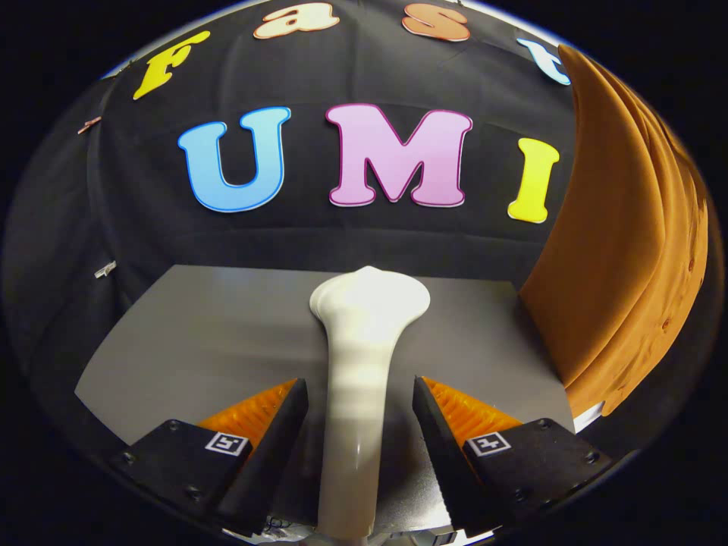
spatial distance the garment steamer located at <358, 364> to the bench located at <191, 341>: 19.4 cm
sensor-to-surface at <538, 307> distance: 21.0 cm
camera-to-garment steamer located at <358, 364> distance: 16.2 cm
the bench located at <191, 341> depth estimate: 21.5 cm
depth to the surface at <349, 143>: 51.2 cm
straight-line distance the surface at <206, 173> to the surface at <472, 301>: 69.5 cm
